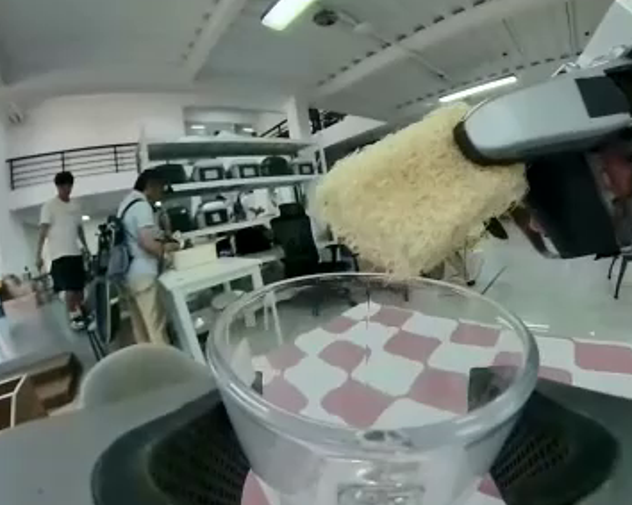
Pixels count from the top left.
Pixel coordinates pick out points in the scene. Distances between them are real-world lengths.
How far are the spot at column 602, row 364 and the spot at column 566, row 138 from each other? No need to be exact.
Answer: 1 foot
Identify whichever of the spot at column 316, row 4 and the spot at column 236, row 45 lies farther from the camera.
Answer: the spot at column 236, row 45
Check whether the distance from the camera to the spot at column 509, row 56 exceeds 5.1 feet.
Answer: yes
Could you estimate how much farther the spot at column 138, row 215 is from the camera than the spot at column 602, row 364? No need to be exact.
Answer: 5 feet
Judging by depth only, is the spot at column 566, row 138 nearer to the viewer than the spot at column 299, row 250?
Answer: yes
